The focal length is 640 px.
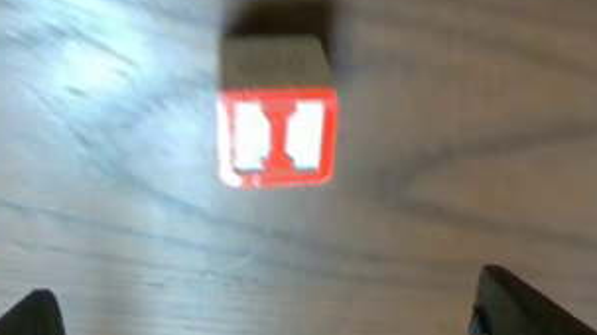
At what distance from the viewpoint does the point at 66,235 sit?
215mm

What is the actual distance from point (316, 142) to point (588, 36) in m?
0.092

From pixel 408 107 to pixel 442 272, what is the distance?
2.98 inches

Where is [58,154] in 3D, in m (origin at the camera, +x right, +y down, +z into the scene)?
(-0.075, -0.004, 0.195)

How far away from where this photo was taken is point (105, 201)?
208 millimetres

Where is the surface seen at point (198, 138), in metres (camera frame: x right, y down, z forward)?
(-0.032, -0.009, 0.198)

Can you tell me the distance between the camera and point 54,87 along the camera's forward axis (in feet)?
0.594

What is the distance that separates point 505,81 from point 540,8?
0.025m

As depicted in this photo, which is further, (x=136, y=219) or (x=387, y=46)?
(x=136, y=219)

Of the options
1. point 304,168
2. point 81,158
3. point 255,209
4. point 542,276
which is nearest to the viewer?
point 304,168

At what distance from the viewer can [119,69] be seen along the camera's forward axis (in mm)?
181

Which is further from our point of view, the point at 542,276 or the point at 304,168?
the point at 542,276

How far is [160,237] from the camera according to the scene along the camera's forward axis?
22.0 cm

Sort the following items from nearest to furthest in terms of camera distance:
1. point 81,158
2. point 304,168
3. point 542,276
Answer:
point 304,168 < point 81,158 < point 542,276

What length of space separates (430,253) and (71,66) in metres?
0.141

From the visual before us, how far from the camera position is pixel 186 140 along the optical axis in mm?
198

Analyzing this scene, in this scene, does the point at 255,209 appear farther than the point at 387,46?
Yes

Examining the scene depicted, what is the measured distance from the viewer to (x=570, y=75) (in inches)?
7.89

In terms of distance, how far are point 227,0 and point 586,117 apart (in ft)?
0.399

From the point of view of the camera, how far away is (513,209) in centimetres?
23.2

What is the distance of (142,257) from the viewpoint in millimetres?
225

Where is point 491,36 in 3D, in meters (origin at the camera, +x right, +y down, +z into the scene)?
(0.056, -0.039, 0.189)

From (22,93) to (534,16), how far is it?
0.495 feet
